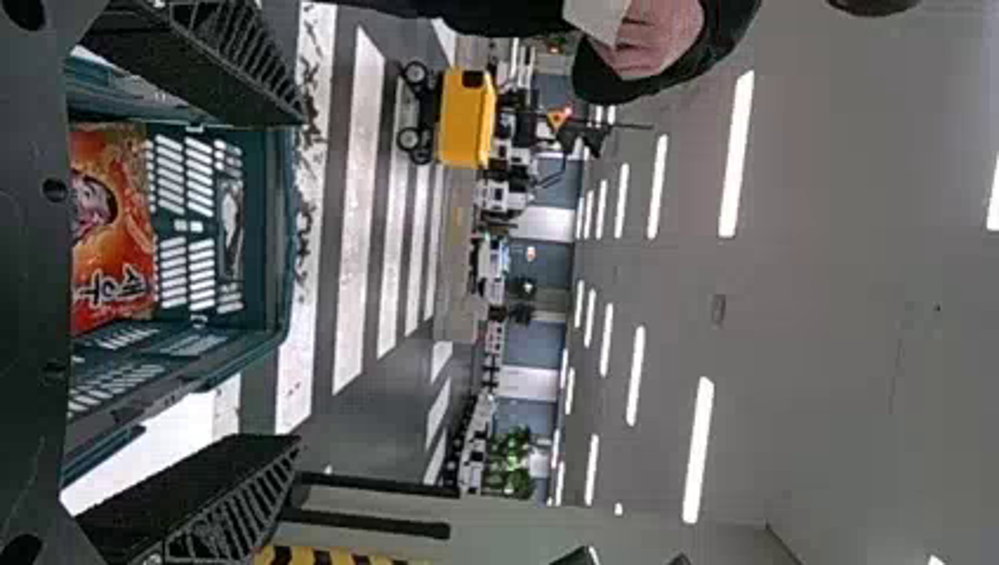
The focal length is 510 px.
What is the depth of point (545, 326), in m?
14.259
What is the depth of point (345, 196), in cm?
306.5
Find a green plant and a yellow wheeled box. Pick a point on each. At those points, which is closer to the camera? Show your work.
Green plant: pixel (512, 462), depth ≈ 1048.4 cm
Yellow wheeled box: pixel (462, 135), depth ≈ 412.3 cm
Compare the depths: 412.3 < 1048.4
Closer: yellow wheeled box
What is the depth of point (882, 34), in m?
2.439
